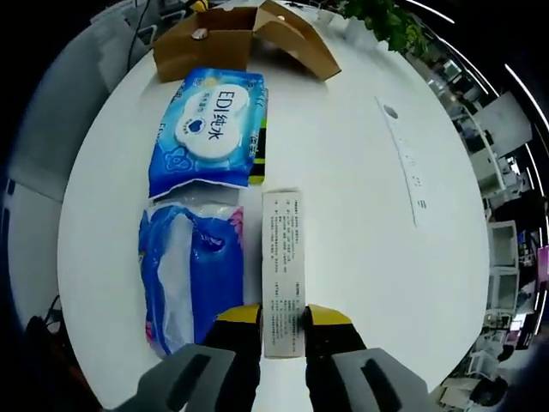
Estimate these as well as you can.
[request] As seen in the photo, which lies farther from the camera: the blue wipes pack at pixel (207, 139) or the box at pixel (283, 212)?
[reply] Farther: the blue wipes pack
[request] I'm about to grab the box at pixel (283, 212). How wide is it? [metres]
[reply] Probably around 0.027 meters.
